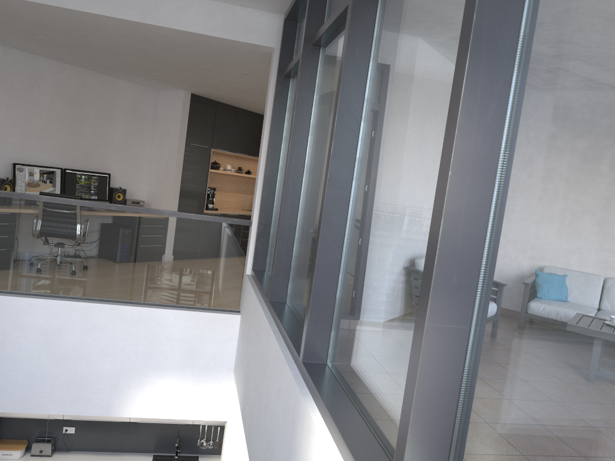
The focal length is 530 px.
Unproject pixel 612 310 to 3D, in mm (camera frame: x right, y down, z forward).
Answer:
(522, 137, 912)

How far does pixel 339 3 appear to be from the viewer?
3.24 meters

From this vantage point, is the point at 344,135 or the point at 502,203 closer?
the point at 502,203

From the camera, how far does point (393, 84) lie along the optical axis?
212 cm

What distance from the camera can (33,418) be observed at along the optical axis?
709 centimetres

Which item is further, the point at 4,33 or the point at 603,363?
the point at 4,33

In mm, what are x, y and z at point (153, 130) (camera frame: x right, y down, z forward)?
(-2495, -1620, 8627)

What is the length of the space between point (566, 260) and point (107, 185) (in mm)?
7698

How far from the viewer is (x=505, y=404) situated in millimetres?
1172

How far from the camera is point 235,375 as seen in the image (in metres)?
4.89

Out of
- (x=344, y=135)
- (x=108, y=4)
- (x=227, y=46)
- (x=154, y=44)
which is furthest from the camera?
(x=154, y=44)

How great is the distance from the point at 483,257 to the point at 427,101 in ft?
2.20

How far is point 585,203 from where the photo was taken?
3.29 feet

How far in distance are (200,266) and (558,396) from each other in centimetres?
428

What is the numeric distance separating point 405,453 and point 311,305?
1238mm

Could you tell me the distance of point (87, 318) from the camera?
4778 mm

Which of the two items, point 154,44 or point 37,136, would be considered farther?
point 37,136

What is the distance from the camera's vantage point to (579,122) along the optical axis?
1.05 metres

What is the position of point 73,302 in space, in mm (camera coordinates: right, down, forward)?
(-2083, 644, 4742)

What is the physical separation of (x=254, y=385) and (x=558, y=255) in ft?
9.70

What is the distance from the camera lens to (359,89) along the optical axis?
8.12 feet

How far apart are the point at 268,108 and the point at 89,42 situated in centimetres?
233

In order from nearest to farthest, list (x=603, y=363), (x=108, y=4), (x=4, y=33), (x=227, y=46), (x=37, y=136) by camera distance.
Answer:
(x=603, y=363) → (x=108, y=4) → (x=227, y=46) → (x=4, y=33) → (x=37, y=136)
